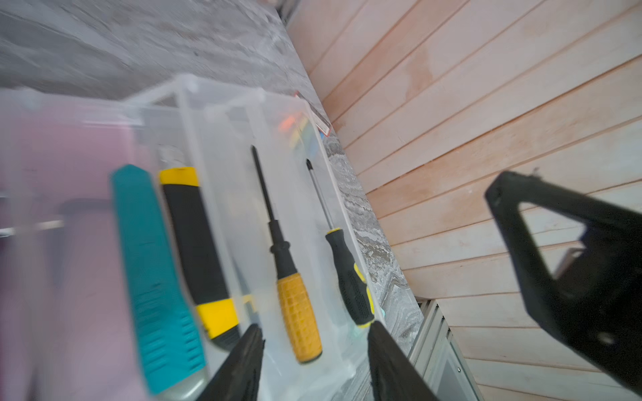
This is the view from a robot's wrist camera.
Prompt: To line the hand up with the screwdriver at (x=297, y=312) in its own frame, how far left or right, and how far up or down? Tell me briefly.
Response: Move 0.4 inches to the left and 1.7 inches down.

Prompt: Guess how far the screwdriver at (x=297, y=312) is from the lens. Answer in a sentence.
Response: Relative to the camera, the screwdriver at (x=297, y=312) sits at a depth of 6.2 inches.

